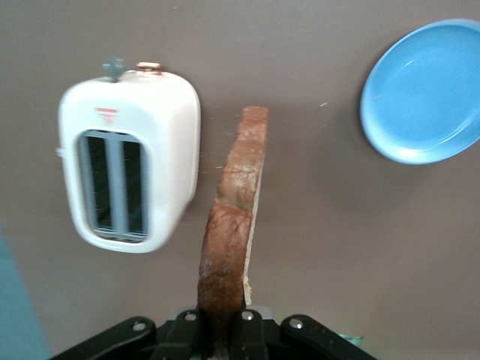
* **more distant of the bread slice seen at (223, 286) / the blue plate seen at (421, 104):** blue plate
* **the bread slice seen at (223, 286) tip-to-tip length (cm):** 11
* **the bread slice seen at (223, 286) width (cm):** 2
